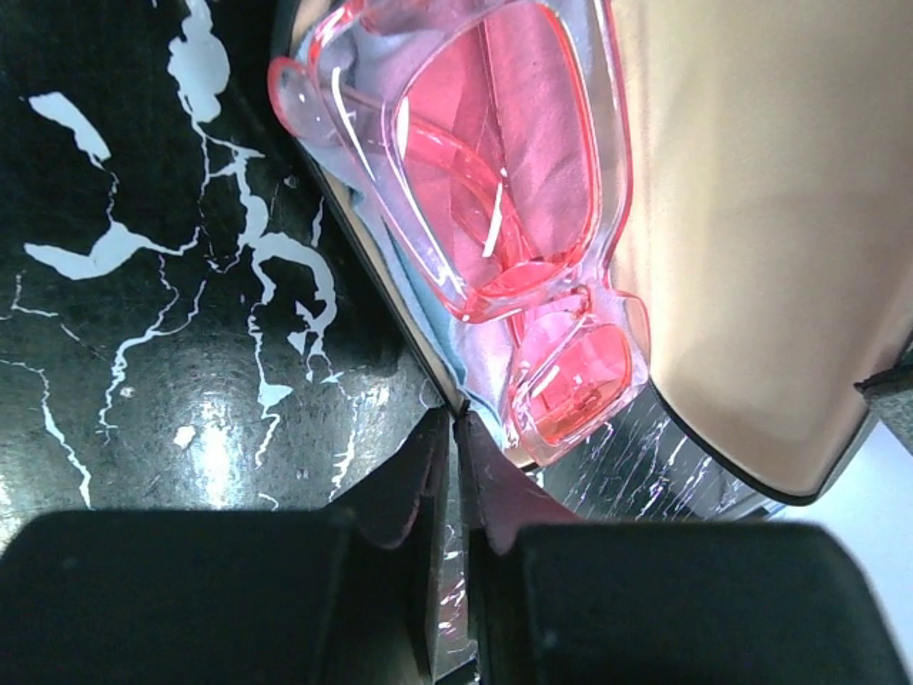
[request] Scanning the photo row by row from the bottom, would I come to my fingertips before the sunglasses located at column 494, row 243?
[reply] Yes.
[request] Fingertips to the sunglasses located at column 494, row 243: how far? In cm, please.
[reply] 5.4 cm.
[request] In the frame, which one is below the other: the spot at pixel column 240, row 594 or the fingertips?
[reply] The spot at pixel column 240, row 594.
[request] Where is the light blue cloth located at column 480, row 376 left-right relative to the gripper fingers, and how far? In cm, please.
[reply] Right 0.7 cm.
